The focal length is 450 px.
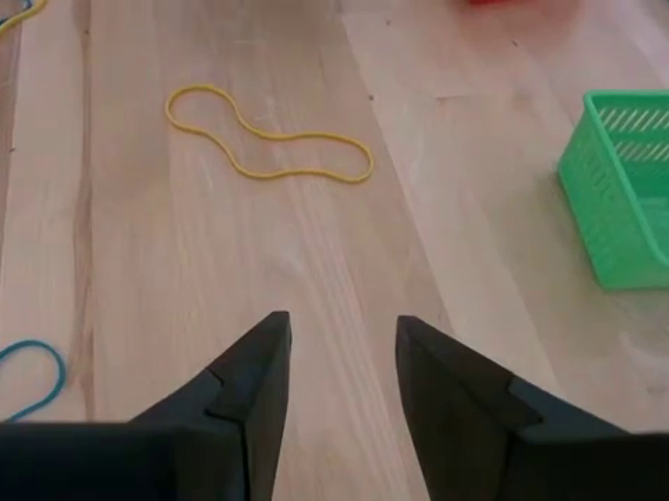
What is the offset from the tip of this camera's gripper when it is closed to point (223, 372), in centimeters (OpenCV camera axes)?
(-2.1, 0.1, -3.8)

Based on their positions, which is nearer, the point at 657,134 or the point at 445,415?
the point at 445,415

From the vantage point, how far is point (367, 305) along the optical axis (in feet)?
0.822

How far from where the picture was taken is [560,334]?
0.259m

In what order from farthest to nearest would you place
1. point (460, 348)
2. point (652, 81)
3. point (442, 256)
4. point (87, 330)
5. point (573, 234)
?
1. point (652, 81)
2. point (573, 234)
3. point (442, 256)
4. point (87, 330)
5. point (460, 348)

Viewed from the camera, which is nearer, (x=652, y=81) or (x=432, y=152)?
(x=432, y=152)

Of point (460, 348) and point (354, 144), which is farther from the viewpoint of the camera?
point (354, 144)

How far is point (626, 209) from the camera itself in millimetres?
241

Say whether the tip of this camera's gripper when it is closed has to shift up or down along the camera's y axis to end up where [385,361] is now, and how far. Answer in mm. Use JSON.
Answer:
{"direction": "down", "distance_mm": 39}

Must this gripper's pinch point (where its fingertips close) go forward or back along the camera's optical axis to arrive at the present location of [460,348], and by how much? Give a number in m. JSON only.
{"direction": "back", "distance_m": 0.022}

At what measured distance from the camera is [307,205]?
275 mm

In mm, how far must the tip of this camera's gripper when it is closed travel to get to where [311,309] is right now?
137

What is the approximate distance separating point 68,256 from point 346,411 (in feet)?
0.560

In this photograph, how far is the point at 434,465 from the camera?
8.4cm

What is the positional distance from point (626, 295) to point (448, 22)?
0.246 meters

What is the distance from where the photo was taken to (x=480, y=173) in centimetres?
30.4

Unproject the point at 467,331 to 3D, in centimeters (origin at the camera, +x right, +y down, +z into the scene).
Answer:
(7.2, 4.5, 25.2)

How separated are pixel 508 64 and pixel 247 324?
0.284 meters

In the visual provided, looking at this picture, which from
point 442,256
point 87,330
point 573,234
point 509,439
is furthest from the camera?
point 573,234

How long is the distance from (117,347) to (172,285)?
0.041 m

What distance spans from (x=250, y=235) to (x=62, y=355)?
4.54 inches

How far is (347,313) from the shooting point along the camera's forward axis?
24.7cm

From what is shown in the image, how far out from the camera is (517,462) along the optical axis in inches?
2.33

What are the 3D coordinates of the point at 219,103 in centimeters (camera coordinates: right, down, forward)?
(-7.8, -10.0, 30.2)

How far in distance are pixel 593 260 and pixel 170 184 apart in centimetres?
25.8

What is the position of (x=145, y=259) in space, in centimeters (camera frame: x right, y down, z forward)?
(-10.5, 0.5, 24.4)

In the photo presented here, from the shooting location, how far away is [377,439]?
220 millimetres
